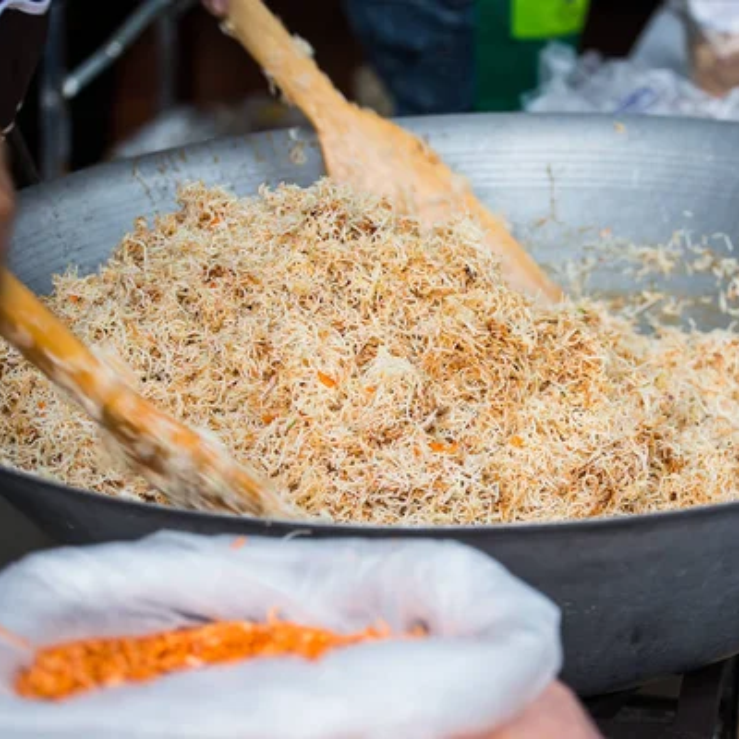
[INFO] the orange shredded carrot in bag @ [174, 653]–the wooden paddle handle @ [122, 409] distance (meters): 0.236
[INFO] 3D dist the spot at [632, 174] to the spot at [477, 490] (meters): 0.493
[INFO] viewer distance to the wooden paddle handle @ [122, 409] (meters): 1.118
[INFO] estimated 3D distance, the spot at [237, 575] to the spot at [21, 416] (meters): 0.434
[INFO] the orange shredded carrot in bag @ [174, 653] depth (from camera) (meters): 0.932
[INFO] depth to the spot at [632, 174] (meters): 1.648
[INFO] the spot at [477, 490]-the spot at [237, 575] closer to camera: spot at [237, 575]
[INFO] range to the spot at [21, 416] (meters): 1.313
